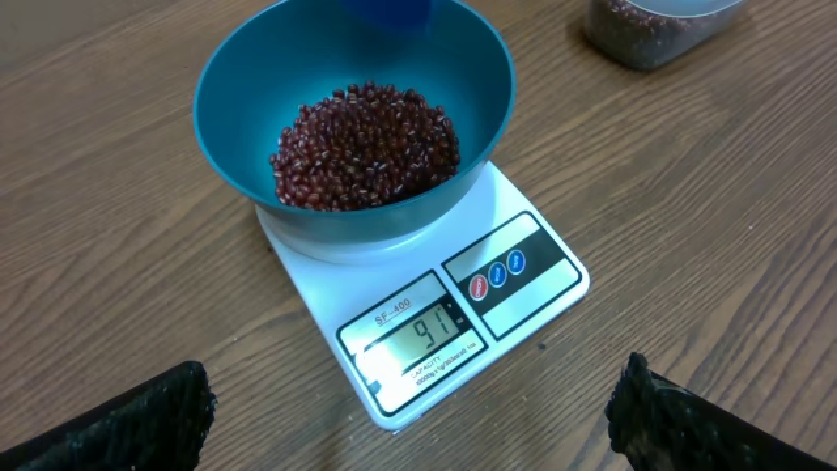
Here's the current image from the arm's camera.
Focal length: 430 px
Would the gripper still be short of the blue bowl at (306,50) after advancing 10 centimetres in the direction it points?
yes
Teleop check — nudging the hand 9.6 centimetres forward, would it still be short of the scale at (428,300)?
yes
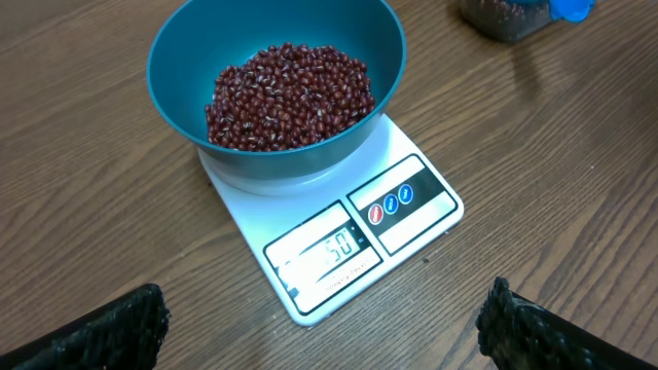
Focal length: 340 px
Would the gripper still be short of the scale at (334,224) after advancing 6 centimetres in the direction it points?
yes
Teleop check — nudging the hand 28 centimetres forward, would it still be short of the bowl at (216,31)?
no
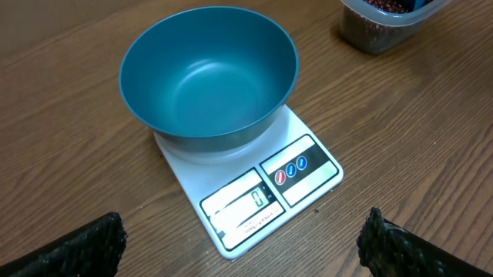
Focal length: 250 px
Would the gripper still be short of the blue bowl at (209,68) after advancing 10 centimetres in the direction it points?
yes
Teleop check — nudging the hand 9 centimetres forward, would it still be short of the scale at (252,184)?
yes
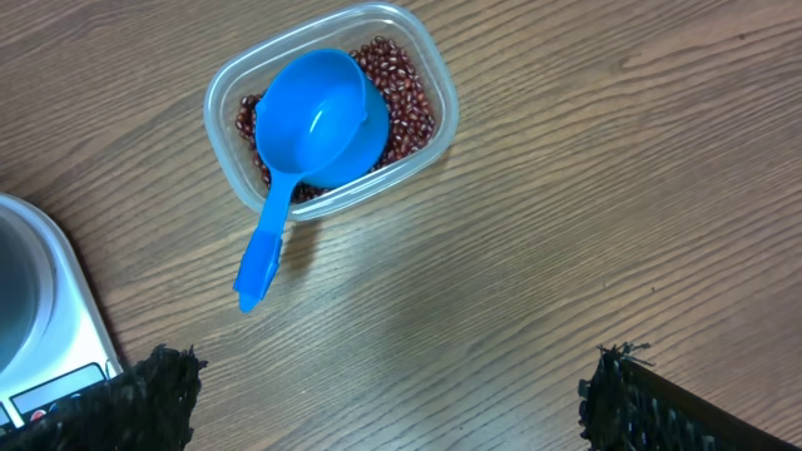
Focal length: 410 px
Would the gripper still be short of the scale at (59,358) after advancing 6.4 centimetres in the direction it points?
yes
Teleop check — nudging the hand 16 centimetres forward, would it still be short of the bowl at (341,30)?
yes
